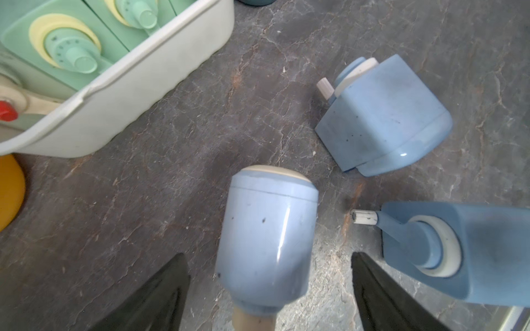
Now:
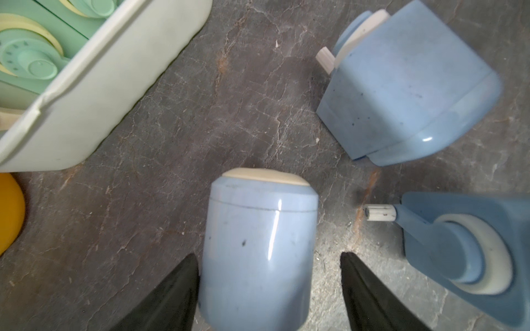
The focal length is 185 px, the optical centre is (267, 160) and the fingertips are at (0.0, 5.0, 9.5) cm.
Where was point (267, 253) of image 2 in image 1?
[281, 229]
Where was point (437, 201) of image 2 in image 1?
[409, 207]
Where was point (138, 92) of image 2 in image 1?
[160, 94]
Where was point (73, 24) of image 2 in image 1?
[114, 30]
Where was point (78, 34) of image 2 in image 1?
[116, 39]
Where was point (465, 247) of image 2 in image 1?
[429, 238]
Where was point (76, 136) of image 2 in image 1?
[98, 127]
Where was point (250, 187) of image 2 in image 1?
[270, 177]
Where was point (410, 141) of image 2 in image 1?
[391, 154]
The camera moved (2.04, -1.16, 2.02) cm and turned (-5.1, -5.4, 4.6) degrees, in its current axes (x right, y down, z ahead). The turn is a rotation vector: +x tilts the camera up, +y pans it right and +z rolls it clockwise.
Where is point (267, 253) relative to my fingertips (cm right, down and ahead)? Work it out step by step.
In image 1: (281, 229)
Lens distortion: small
With the camera's turn undone = (281, 229) rotated by (5.1, 5.4, -4.6) degrees = (303, 210)
Disparity in y = 210 − 253 = -43 px
Pixels from centre = 210 − 160 = 50 px
Depth = (focal length × move down − pixels from centre × move ahead) / disparity = (185 × (-1.16) − 50 × 2.02) / (-43) = (-214.6 − 101) / (-43) = -315.6 / (-43) = 7.3 cm
Right of the camera ≈ 0.0 cm
Down from the camera ≈ 3.5 cm
Offset = (right, down, depth) − fingertips = (0.0, 3.5, 7.3) − (0.0, 5.0, 9.5) = (0.0, -1.5, -2.2) cm
Is that point where the fingertips would close? no
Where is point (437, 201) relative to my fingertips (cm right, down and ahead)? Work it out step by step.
In image 1: (409, 207)
Lens distortion: small, but non-square pixels can throw off triangulation
Depth by eye ≈ 11.8 cm
Right of the camera = (x − centre x) × depth / focal length = (437 − 267) × 11.8 / 185 = 10.8 cm
Down from the camera = (y − centre y) × depth / focal length = (201 − 160) × 11.8 / 185 = 2.6 cm
Offset = (right, down, depth) − fingertips = (10.8, 2.6, 11.8) − (0.0, 5.0, 9.5) = (10.8, -2.4, 2.3) cm
Is that point where the fingertips would close? no
